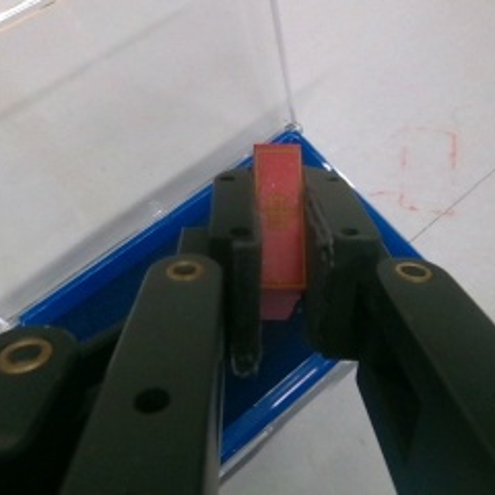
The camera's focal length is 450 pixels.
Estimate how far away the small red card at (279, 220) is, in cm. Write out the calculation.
True size ≈ 4.6 cm
Opposite edges: (279, 143), (279, 318)
Size in the image = 318 − 143 = 175 px
Depth = focal length × true size / size in the image = 450 × 4.6 / 175 = 11.8 cm
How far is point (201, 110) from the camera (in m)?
0.209
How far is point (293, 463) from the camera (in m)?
0.156
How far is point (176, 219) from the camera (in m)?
0.170
